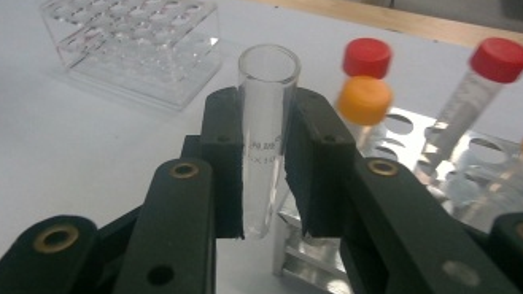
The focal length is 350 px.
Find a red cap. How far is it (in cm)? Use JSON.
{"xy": [499, 61], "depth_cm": 14.7}
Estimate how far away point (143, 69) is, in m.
0.32
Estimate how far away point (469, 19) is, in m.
1.81
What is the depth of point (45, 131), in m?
0.31
